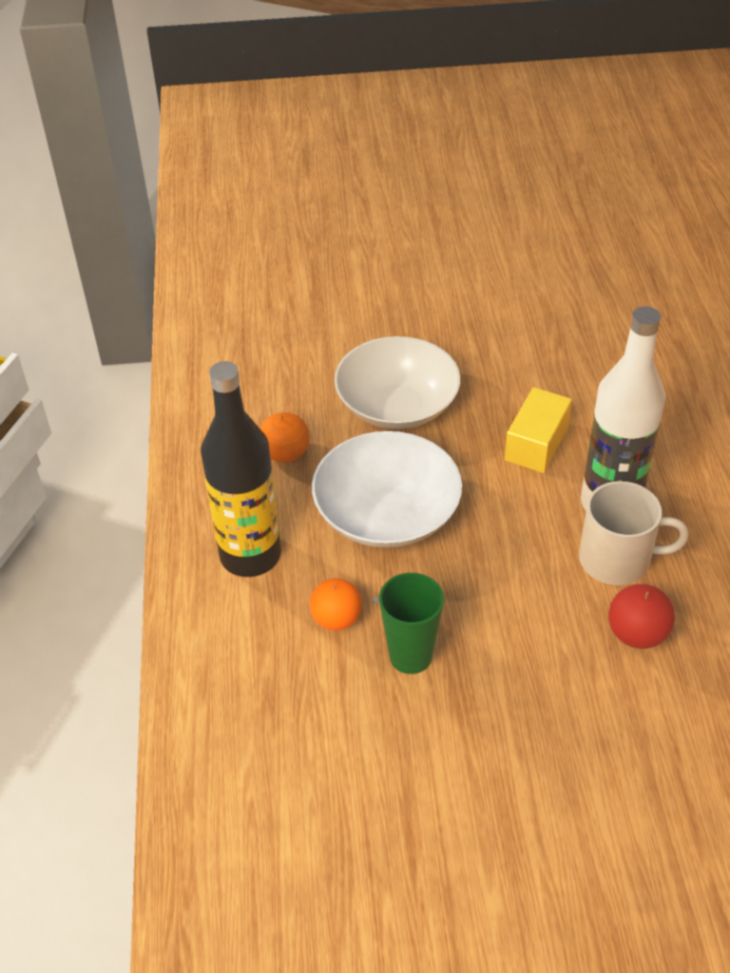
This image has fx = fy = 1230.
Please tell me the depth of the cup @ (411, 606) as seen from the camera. 1.37 m
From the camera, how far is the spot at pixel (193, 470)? 1.60 m
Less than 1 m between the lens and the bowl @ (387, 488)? no
